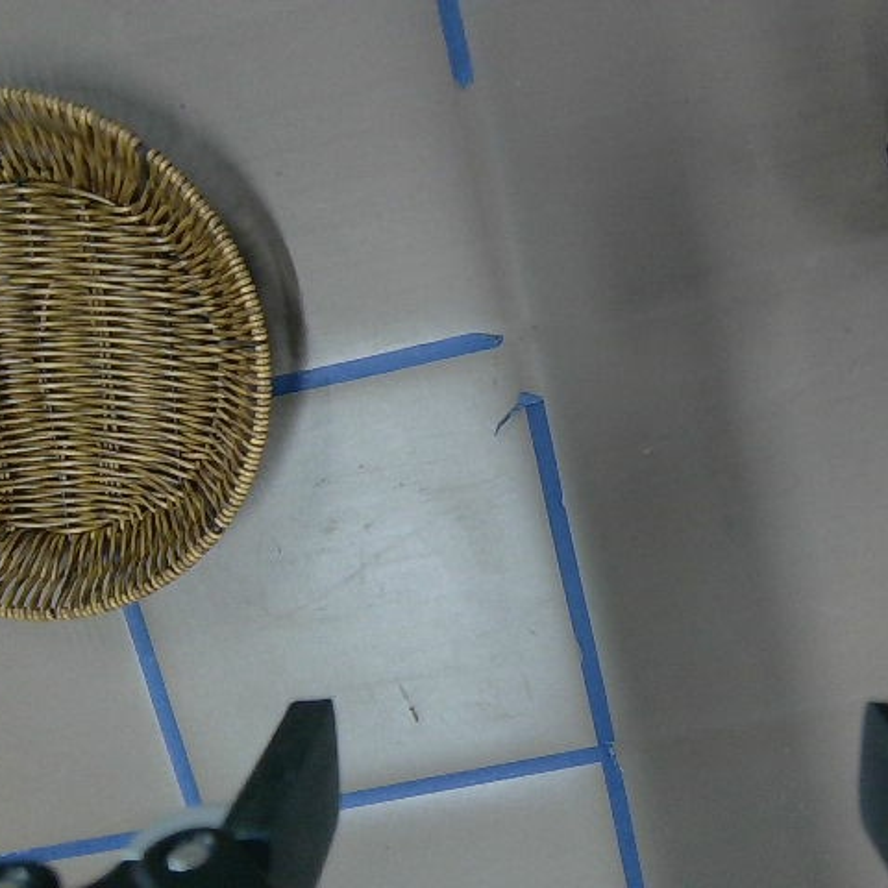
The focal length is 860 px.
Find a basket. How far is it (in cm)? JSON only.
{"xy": [80, 272], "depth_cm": 41.0}
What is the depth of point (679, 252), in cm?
41.5
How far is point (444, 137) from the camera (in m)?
0.406
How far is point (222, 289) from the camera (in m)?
0.398
